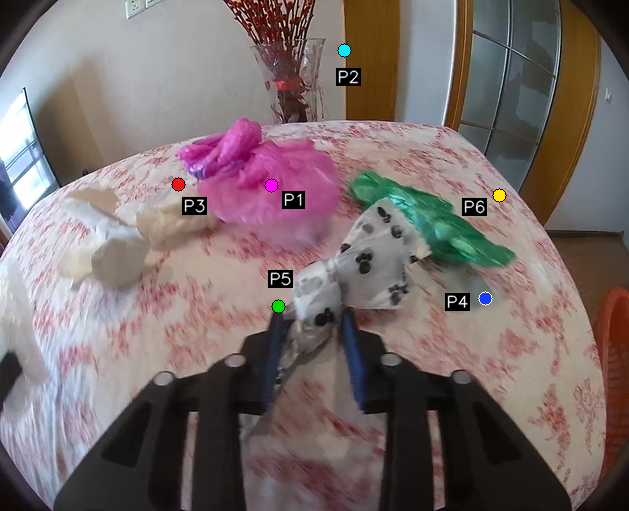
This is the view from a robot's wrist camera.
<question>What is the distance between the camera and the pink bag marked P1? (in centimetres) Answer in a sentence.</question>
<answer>From where the picture was taken, the pink bag marked P1 is about 15.7 cm away.</answer>
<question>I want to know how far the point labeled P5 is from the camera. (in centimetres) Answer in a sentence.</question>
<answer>Along the camera's viewing axis, the point labeled P5 is 14.2 cm out.</answer>
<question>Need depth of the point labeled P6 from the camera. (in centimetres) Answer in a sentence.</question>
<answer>The estimated depth of the point labeled P6 from the camera is 21.1 cm.</answer>
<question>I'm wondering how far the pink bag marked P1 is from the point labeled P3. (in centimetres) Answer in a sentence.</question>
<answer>Between the point labeled P3 and the pink bag marked P1, the distance is 15.7 cm.</answer>
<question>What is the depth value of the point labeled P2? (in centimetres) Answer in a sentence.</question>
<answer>The distance between the lens and the point labeled P2 is 51.0 cm.</answer>
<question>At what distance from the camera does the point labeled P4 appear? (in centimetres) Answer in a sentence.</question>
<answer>The camera sees the point labeled P4 at a depth of 13.4 cm.</answer>
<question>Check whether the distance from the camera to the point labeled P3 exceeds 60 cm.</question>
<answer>no</answer>
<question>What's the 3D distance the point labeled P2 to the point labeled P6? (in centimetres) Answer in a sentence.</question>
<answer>Going straight from the point labeled P2 to the point labeled P6 covers 62.1 cm.</answer>
